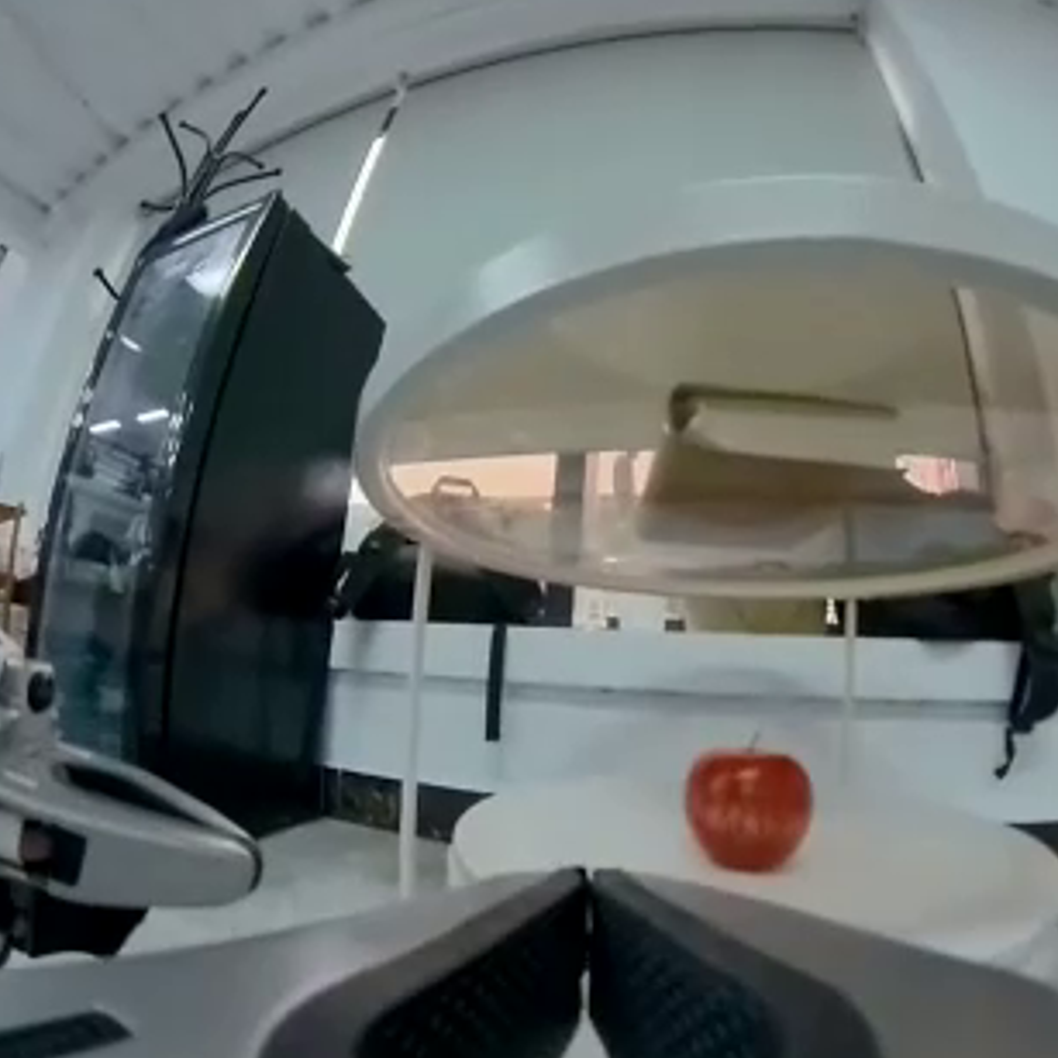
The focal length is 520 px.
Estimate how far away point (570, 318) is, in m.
0.16
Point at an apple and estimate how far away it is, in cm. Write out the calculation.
Location: (753, 808)
Edge pixels: (687, 811), (811, 811)
Apparent size = 811 - 687 = 124 px
Real size: about 7.3 cm
Depth = focal length * real size / apparent size = 520 * 7.3 / 124 = 30.6 cm
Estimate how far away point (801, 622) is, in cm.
85.9
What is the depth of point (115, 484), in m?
0.63
